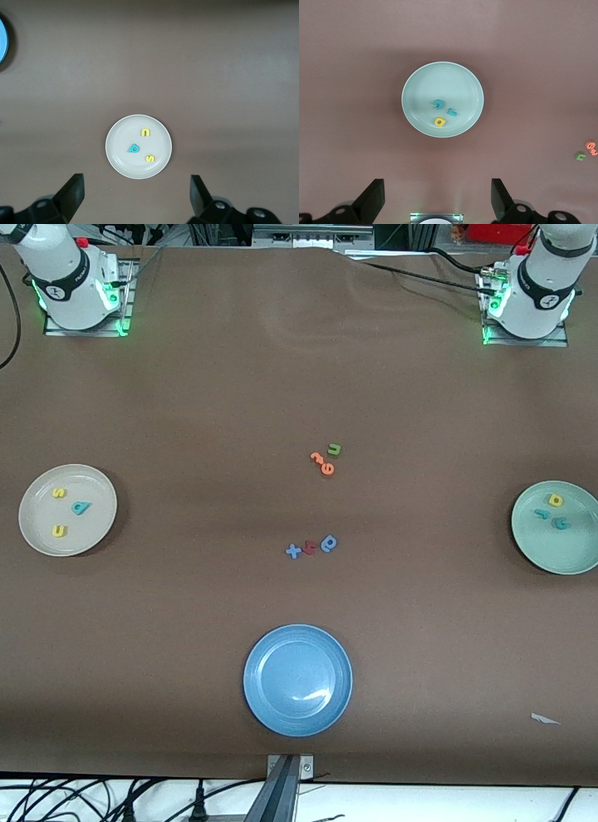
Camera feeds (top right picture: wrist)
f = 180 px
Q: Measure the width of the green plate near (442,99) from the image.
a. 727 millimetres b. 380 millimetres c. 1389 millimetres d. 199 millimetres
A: d. 199 millimetres
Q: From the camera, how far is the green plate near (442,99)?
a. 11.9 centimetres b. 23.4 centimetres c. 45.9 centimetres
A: c. 45.9 centimetres
